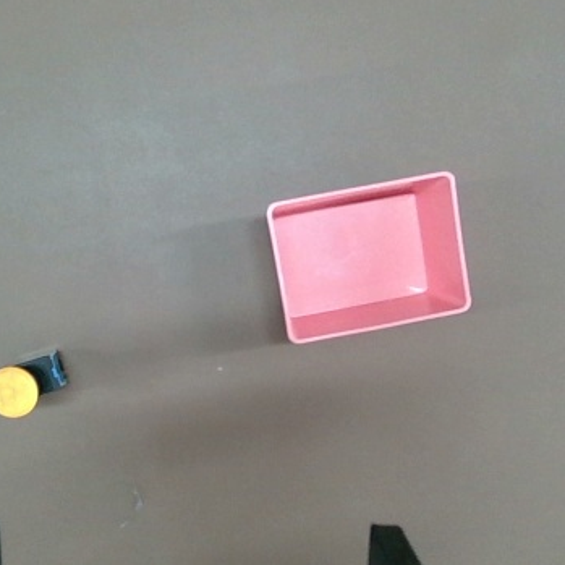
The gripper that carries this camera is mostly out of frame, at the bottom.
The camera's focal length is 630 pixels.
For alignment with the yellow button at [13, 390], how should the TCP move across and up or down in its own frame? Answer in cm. Left by 14.5 centimetres, down by 3.0 centimetres
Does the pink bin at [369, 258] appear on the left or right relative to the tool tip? Right
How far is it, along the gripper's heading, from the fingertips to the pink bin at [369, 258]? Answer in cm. 38.9 centimetres
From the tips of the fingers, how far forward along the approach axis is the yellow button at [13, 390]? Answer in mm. 290 millimetres
